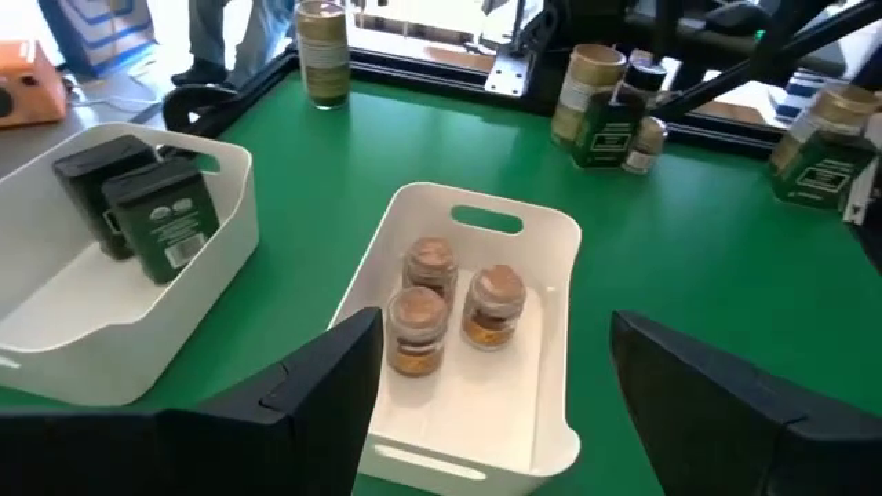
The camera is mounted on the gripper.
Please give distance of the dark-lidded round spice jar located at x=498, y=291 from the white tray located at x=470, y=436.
95 millimetres.

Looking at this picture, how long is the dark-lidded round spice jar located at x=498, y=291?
64 millimetres.

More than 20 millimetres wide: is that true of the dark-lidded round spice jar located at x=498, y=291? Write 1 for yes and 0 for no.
1

